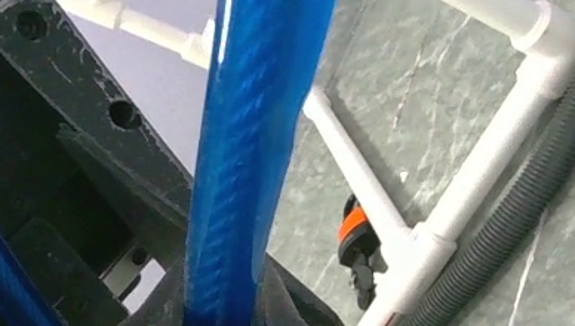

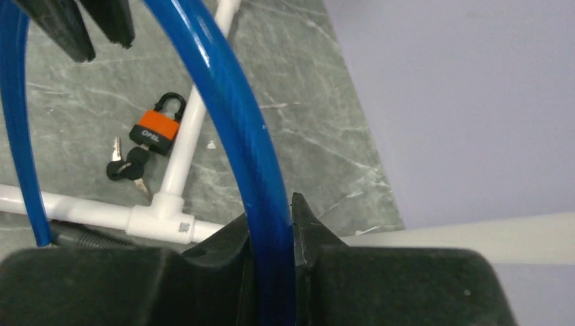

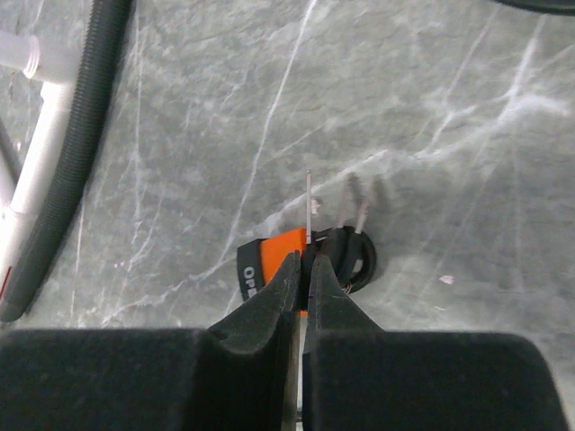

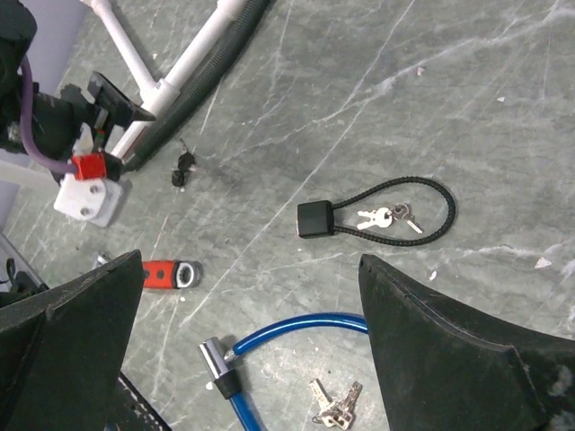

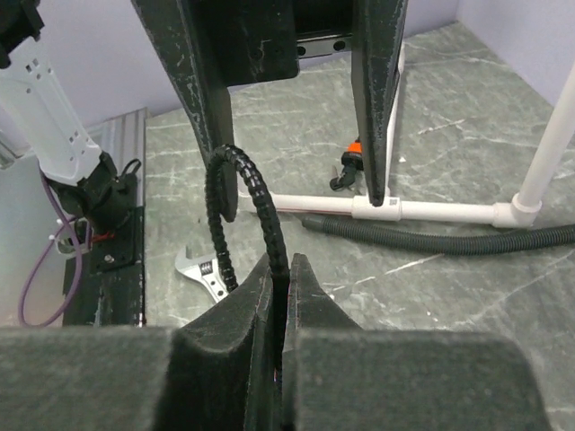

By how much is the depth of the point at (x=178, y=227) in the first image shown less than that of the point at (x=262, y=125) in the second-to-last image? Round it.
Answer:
31 centimetres.
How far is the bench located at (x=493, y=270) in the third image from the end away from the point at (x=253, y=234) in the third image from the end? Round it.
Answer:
Roughly 13 centimetres.
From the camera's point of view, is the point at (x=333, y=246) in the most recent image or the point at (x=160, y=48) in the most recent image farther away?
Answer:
The point at (x=333, y=246) in the most recent image.
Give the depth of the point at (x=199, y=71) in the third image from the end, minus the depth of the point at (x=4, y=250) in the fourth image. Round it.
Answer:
-51 centimetres.
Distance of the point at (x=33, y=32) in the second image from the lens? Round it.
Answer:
Roughly 35 centimetres.
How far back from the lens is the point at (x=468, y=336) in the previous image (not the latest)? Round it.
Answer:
Roughly 7 centimetres.
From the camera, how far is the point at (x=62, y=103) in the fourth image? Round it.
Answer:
Roughly 33 centimetres.
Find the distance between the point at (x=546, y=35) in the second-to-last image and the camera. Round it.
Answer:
Roughly 32 centimetres.
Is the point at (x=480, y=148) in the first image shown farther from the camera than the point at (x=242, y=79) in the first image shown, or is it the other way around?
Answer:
The point at (x=480, y=148) in the first image shown.
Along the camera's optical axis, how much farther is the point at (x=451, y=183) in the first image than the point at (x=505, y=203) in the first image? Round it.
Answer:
Roughly 10 centimetres.
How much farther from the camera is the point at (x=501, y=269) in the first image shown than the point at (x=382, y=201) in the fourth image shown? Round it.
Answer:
8 centimetres.
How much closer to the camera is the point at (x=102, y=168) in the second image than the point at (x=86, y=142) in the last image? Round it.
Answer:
18 centimetres.
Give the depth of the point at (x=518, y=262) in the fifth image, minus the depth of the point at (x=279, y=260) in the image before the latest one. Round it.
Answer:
8 centimetres.
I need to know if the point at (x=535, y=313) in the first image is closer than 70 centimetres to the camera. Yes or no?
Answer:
Yes.
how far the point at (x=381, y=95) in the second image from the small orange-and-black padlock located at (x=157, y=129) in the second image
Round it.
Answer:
Roughly 34 centimetres.
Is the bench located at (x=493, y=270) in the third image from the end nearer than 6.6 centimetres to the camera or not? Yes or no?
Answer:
No.
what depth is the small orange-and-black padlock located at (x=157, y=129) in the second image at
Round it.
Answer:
Roughly 35 centimetres.
